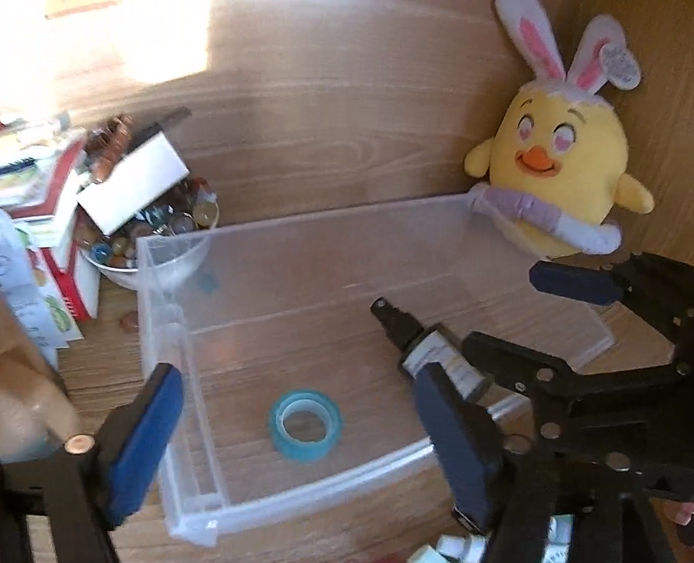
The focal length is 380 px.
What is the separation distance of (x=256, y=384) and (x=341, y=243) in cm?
11.1

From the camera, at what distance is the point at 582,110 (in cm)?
27.3

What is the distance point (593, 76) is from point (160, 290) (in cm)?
43.7

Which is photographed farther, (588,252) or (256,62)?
(588,252)

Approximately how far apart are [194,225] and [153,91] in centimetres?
11.3

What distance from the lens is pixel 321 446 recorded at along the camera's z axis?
189 mm

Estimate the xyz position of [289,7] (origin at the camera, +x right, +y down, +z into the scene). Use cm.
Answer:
(-3.7, -20.9, 22.8)

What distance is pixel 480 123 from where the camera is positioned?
0.380 metres

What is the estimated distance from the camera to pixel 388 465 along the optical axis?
0.130 meters

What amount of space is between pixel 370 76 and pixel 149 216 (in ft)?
0.721

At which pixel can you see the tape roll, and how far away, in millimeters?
[305,423], 206 millimeters

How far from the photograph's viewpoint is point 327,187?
14.12 inches

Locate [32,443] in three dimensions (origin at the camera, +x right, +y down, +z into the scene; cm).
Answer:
(-16.4, 9.0, 13.4)

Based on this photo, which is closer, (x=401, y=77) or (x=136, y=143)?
(x=136, y=143)

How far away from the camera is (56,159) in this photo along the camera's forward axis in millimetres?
176

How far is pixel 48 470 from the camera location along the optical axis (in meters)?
0.054

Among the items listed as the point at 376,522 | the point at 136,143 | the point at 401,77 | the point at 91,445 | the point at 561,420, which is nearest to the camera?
the point at 91,445

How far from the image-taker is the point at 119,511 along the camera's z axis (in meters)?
0.057

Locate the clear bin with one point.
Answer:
(178,341)
